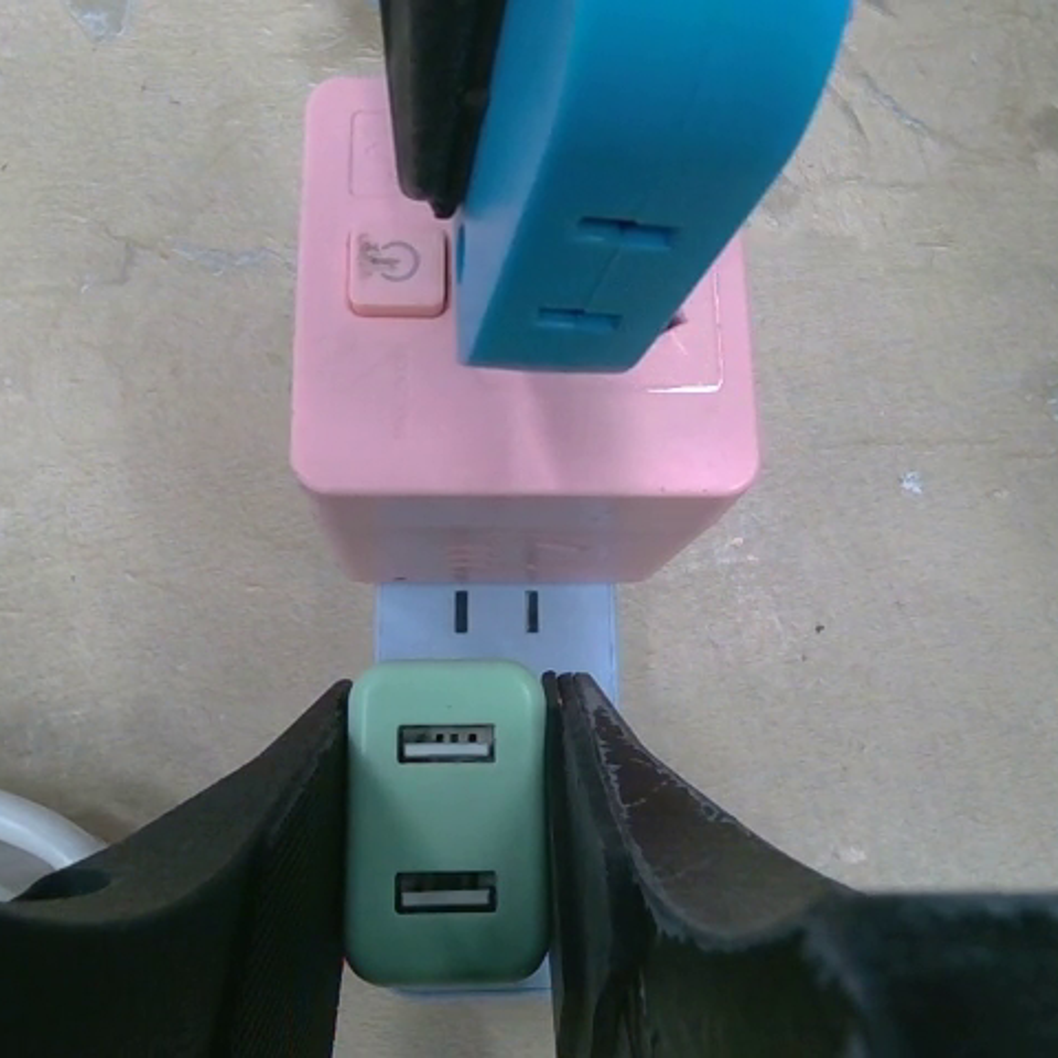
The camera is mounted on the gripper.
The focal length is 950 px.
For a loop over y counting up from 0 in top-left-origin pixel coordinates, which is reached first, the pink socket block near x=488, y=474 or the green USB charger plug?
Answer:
the pink socket block
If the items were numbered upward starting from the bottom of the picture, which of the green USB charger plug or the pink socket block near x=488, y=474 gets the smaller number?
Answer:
the green USB charger plug
